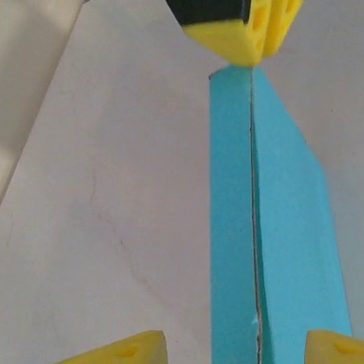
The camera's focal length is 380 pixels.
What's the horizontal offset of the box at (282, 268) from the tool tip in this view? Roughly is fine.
2 cm to the right.

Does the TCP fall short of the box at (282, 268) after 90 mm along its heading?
No.

